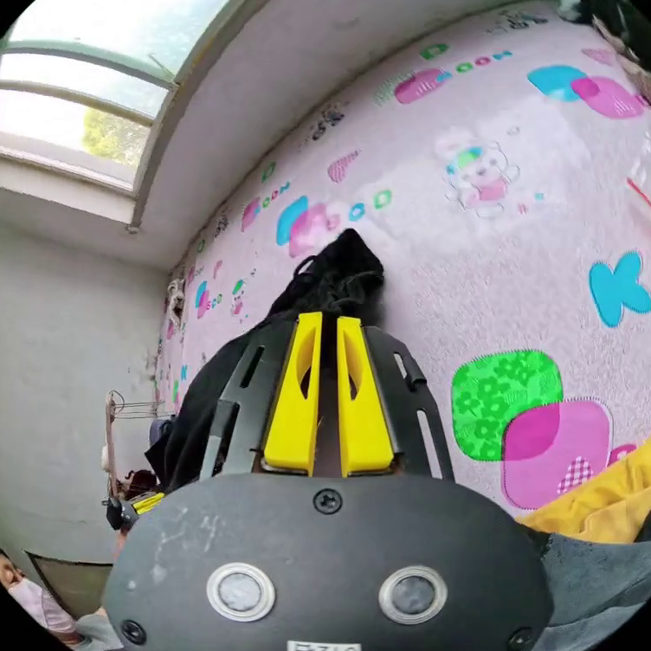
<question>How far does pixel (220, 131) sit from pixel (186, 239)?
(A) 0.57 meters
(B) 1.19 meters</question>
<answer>(B)</answer>
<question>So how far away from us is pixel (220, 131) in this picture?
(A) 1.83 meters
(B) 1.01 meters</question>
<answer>(B)</answer>
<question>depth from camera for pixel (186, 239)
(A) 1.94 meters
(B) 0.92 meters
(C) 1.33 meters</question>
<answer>(A)</answer>
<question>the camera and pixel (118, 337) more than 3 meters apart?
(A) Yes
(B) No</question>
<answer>(B)</answer>
